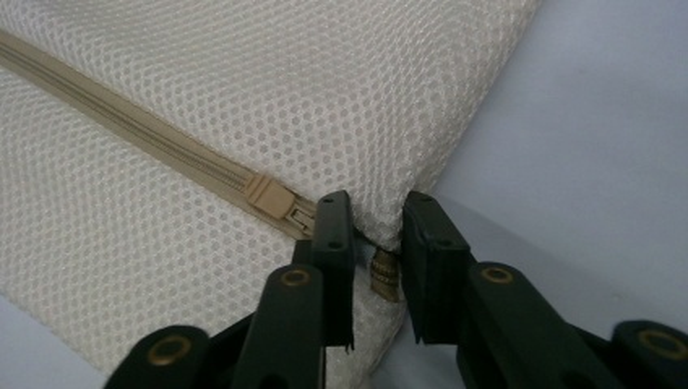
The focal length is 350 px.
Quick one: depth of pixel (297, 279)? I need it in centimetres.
approx. 6.8cm
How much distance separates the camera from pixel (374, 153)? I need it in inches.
approx. 3.9in
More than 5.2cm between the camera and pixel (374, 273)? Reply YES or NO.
YES
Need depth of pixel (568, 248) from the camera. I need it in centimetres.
approx. 11.1cm
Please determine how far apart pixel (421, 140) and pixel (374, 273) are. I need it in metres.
approx. 0.039m
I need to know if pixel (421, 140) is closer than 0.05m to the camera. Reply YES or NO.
NO
